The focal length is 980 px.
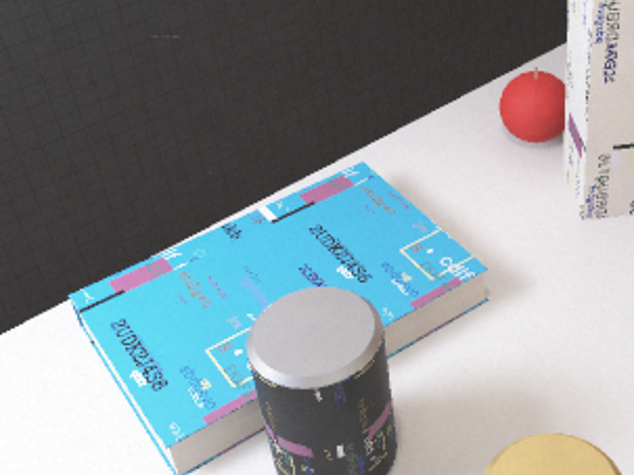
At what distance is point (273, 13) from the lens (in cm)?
96.7

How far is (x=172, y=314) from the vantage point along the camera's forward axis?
68.7 centimetres

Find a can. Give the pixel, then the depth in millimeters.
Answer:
[325, 392], 525 millimeters

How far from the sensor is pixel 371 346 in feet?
1.751

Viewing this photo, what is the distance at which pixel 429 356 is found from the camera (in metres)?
0.666

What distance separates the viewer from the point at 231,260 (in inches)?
28.35

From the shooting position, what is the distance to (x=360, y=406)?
543mm

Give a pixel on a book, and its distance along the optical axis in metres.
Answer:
(241, 268), 0.712 metres

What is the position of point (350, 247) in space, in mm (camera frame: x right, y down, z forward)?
(25, 7, 713)

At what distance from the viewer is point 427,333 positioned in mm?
681

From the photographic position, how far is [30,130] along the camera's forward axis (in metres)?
0.889
